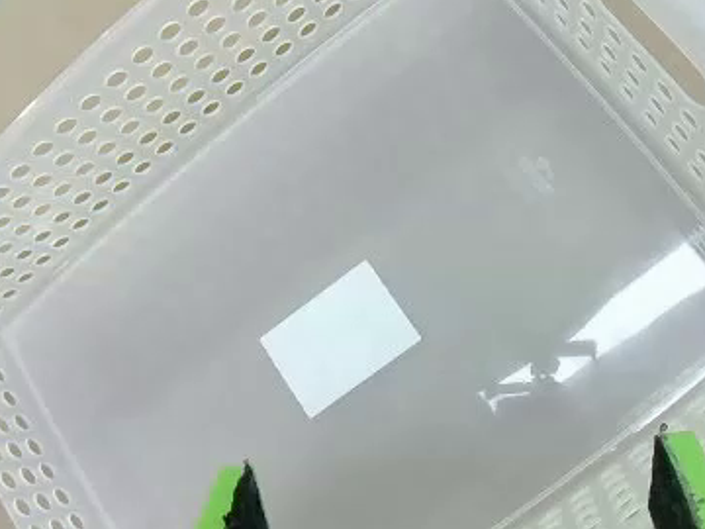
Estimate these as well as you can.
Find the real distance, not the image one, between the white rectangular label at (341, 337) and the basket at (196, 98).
4.1 inches
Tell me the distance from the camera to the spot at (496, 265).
9.5 inches
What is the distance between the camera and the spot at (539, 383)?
9.1 inches
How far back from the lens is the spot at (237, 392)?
10.2 inches
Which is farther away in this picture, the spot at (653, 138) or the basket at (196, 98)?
The basket at (196, 98)
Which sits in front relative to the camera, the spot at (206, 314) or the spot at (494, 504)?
The spot at (494, 504)
